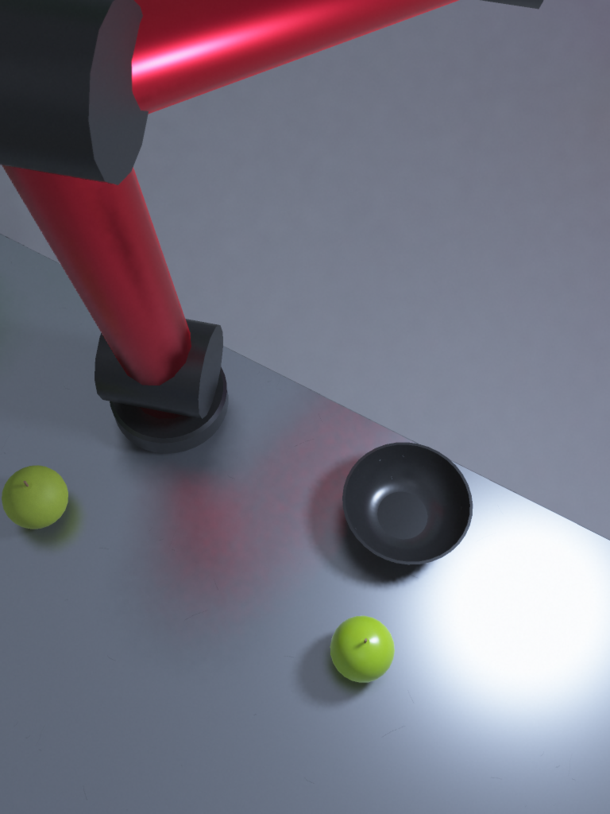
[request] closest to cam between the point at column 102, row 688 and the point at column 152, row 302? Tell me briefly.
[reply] The point at column 152, row 302 is closer.
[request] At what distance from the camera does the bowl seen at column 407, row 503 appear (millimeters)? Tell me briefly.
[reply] That's 908 millimetres.
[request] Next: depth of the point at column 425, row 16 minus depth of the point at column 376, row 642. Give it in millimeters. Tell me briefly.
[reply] It's 1644 millimetres deeper.
